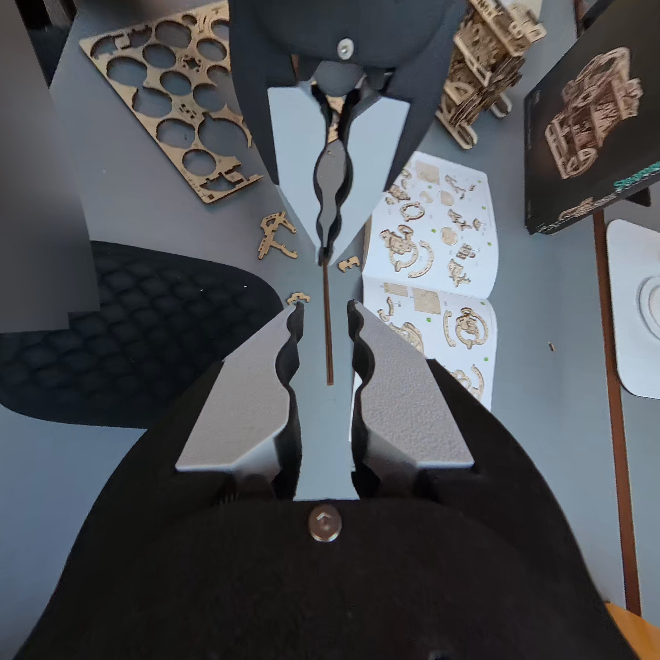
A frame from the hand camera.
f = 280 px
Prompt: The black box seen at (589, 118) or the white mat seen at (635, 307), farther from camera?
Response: white mat

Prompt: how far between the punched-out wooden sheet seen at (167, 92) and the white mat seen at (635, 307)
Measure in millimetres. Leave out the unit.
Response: 558

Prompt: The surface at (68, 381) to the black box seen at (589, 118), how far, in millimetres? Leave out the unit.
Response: 492

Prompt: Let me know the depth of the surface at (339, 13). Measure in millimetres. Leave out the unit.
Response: 100

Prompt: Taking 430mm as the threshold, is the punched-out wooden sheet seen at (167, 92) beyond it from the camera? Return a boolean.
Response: False

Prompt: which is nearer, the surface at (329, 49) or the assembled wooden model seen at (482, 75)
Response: surface at (329, 49)

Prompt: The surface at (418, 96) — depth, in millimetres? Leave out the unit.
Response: 123

